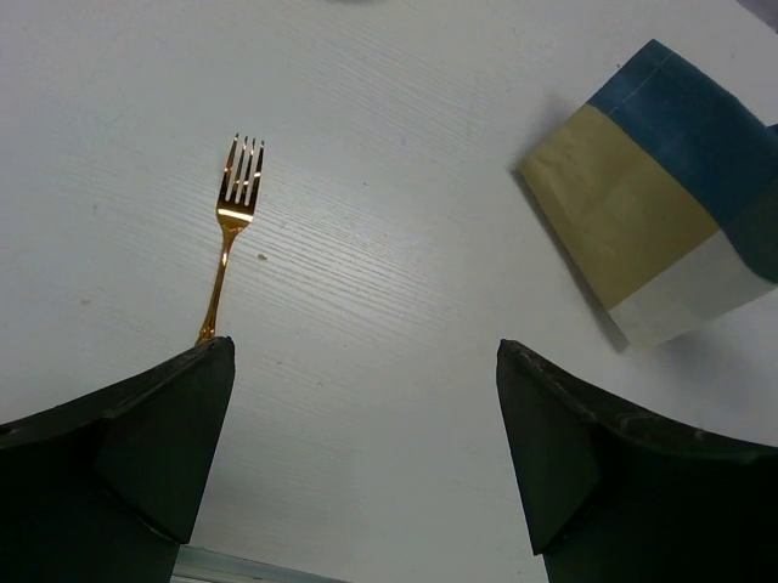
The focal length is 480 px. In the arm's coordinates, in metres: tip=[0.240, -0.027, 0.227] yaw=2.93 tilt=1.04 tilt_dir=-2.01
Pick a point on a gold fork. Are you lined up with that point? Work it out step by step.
Gold fork: pixel (234, 209)
Spot straight below the gripper: (267, 349)
Error right in the picture ≈ -0.028 m
Error up in the picture ≈ 0.101 m
Picture right, in the arm's axes = (cos(yaw), sin(yaw)) = (cos(2.93), sin(2.93)) = (-0.978, 0.210)
Picture up, in the arm's axes = (-sin(yaw), cos(yaw)) = (-0.210, -0.978)
Move = error right × picture right + error up × picture up = -0.028 × (-0.978, 0.210) + 0.101 × (-0.210, -0.978) = (0.006, -0.105) m
New position = tip + move = (0.240, -0.027) + (0.006, -0.105) = (0.246, -0.132) m
Length of the move = √(0.006² + (-0.105)²) = 0.105 m
Lined up (within 0.02 m)? 0.105 ≥ 0.02, so no
